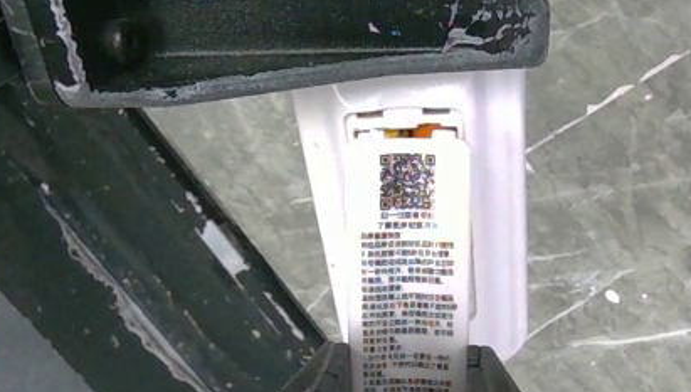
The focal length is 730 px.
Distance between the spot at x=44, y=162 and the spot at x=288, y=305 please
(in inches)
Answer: 5.3 in
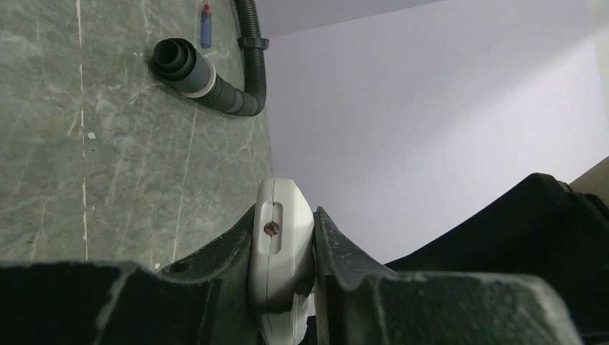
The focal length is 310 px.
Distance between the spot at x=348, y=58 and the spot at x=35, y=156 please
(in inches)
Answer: 31.8 in
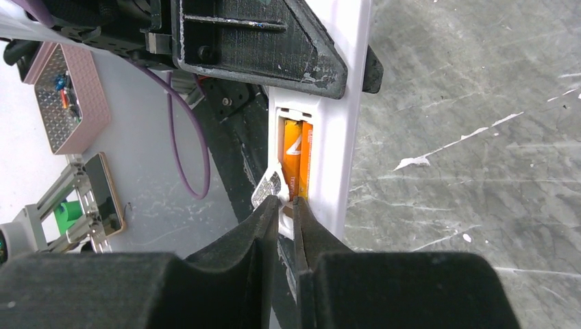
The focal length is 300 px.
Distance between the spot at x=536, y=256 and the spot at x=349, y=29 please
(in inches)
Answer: 10.2 in
